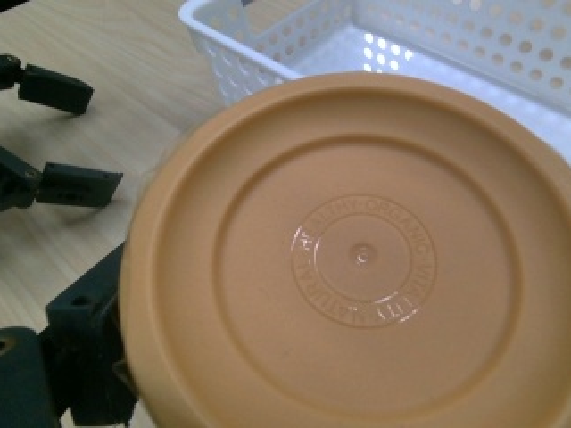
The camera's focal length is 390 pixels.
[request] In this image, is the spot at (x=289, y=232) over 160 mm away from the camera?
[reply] No.
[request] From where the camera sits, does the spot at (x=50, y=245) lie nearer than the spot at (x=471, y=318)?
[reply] No.
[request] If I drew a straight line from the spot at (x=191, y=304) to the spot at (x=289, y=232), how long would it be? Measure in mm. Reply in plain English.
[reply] Around 21 mm.
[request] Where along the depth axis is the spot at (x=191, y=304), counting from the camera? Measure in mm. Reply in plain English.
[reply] Approximately 66 mm.
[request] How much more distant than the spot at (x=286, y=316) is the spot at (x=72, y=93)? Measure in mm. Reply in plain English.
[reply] Around 218 mm, I think.
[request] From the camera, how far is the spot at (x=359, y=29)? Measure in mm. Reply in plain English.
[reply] Looks like 325 mm.
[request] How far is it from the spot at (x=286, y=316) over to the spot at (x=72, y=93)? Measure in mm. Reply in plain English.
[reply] Around 284 mm, point to point.
